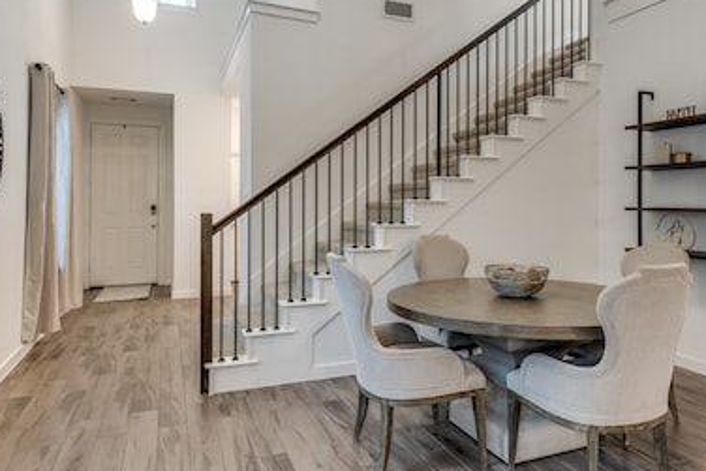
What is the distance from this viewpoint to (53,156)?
5.11 m

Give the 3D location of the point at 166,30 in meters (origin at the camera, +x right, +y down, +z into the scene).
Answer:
(-2.29, -2.56, 6.73)

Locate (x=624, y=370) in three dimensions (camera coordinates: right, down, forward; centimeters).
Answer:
(108, 53, 207)

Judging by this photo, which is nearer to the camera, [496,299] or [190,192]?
[496,299]

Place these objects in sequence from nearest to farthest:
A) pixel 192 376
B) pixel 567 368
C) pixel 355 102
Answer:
pixel 567 368 → pixel 192 376 → pixel 355 102

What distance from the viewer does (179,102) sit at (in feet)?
22.2

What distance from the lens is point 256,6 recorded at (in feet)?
15.3

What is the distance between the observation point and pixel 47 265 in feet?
16.1

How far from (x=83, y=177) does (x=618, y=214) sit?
6.63 m

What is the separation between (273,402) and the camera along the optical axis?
11.4 ft

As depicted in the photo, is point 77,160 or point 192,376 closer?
point 192,376

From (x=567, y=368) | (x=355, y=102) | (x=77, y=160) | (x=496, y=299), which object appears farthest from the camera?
(x=77, y=160)

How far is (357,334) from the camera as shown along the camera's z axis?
2.55 m

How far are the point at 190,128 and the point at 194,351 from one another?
3312 millimetres

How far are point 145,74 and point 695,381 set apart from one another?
6.52 metres

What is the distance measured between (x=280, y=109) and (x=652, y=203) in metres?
3.28

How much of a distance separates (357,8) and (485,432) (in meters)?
4.08

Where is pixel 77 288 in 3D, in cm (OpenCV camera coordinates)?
(-304, 56, 631)

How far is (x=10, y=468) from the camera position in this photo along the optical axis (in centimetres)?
272

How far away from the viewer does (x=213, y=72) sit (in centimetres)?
691

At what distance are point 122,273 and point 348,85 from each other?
4.56 meters

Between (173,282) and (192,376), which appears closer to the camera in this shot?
(192,376)

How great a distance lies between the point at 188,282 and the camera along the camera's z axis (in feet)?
23.0
